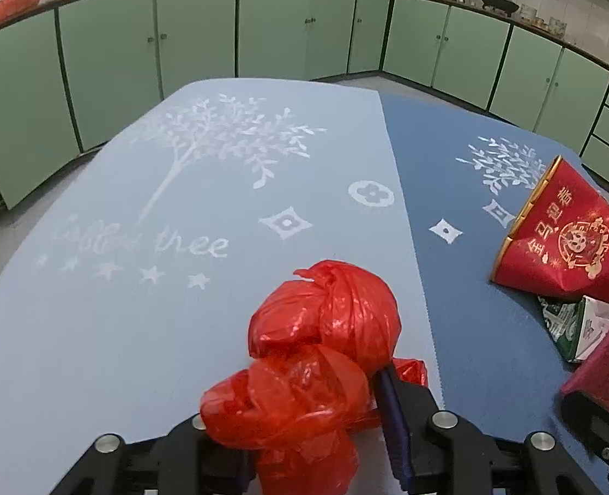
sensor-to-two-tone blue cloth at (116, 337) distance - 5.3 in
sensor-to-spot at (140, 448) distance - 2.6 in
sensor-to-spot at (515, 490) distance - 2.0 in
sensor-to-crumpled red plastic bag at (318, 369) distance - 3.2 in
